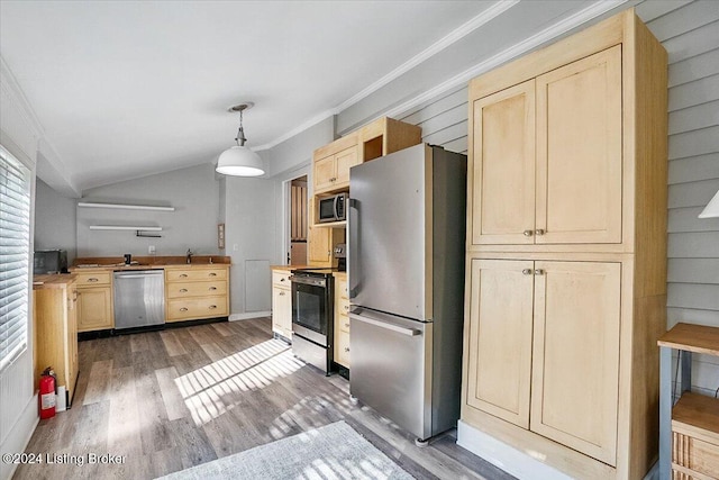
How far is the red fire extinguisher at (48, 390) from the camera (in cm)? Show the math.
Opposite edges: (47, 367), (47, 419)
Physical size ≈ 36.3 cm
Size in pixels = 419 − 367 = 52 px
Focal length ≈ 360 px
Distance = focal length × physical size / size in pixels = 360 × 36.3 / 52 = 251.3 cm
